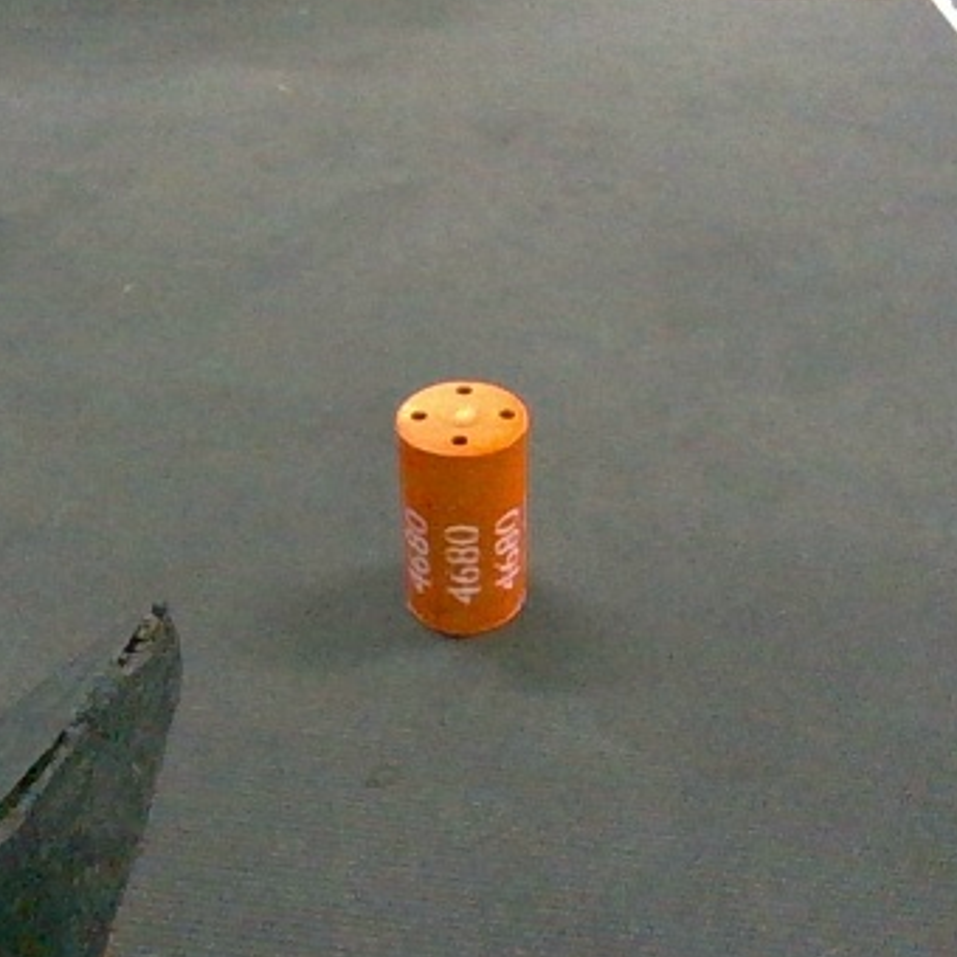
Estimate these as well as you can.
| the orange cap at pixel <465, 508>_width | 1.7 inches |
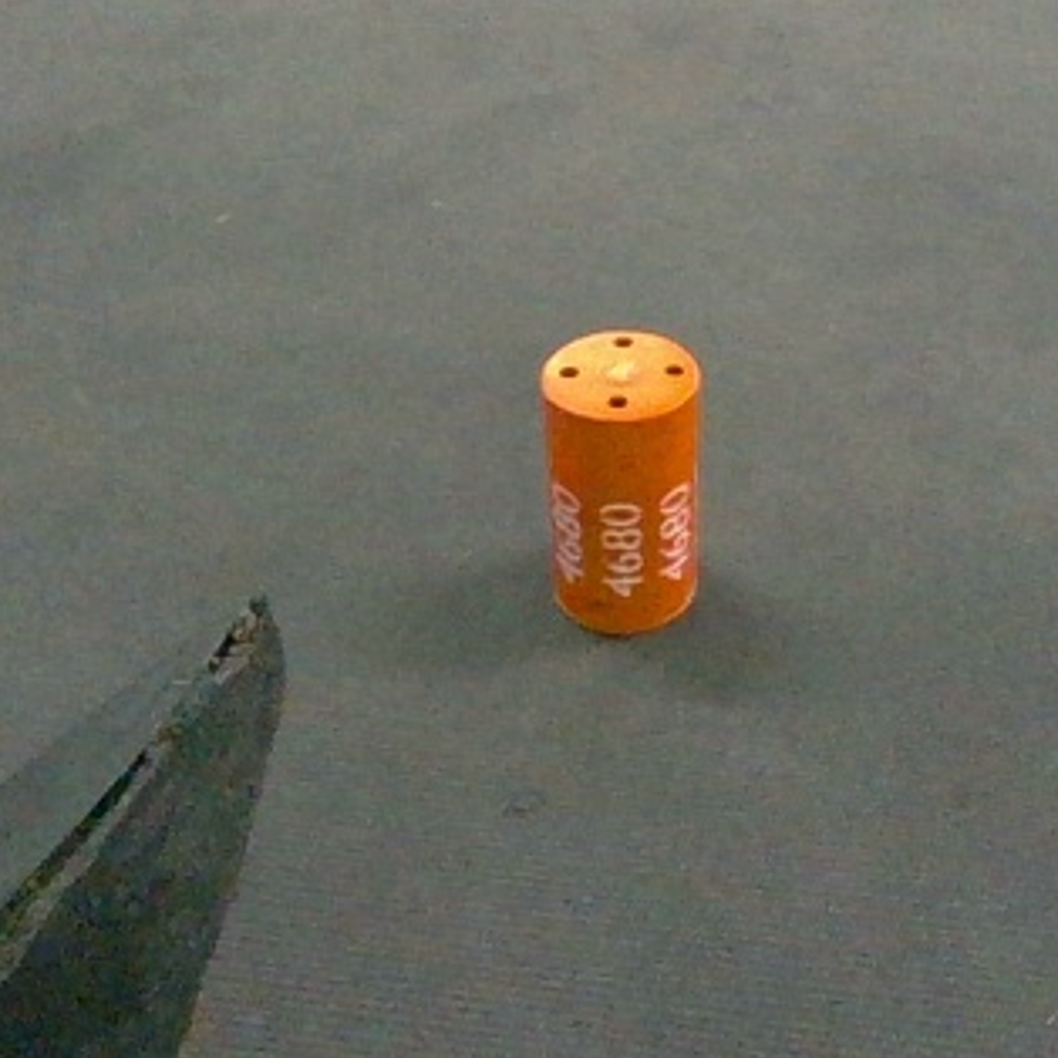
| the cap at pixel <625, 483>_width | 1.7 inches |
